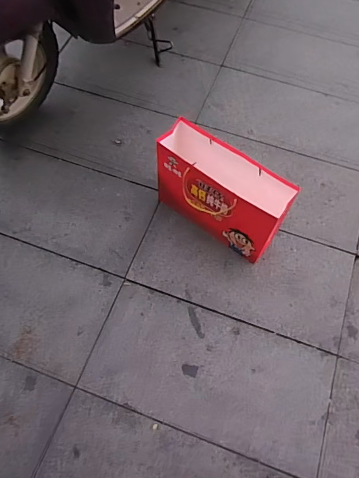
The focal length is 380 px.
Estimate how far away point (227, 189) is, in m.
0.96
